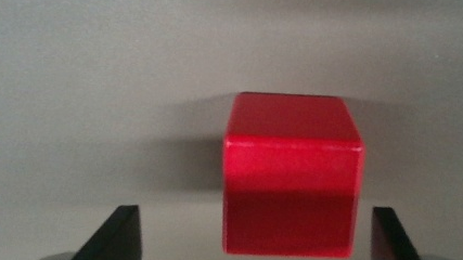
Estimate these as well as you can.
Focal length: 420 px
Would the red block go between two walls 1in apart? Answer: No
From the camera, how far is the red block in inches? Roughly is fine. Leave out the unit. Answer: 6
